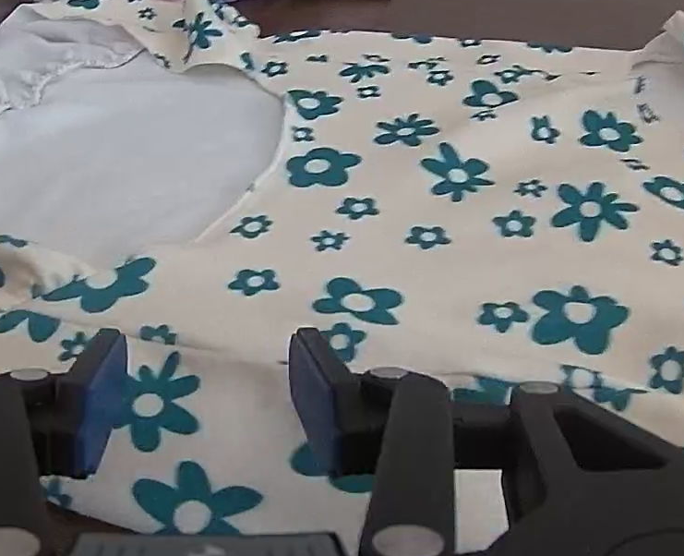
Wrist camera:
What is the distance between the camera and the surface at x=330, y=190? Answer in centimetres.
26.5 centimetres.
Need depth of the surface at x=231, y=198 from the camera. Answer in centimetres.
26.1 centimetres.
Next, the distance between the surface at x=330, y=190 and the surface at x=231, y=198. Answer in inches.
1.5 inches.
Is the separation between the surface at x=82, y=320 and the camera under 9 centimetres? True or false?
False.
